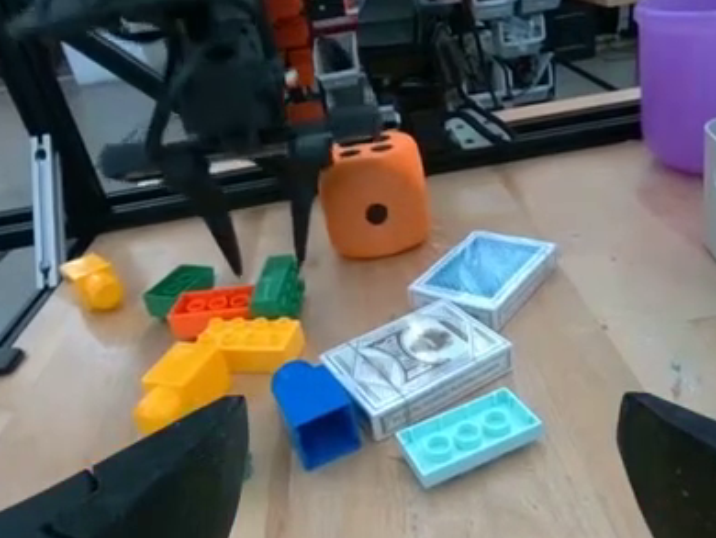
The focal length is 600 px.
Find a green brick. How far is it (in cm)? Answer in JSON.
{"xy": [191, 276], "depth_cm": 45.0}
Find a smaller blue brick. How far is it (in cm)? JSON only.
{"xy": [489, 428], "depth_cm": 28.7}
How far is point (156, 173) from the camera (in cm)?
37.7
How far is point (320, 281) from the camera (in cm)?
46.0
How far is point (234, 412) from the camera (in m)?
0.097
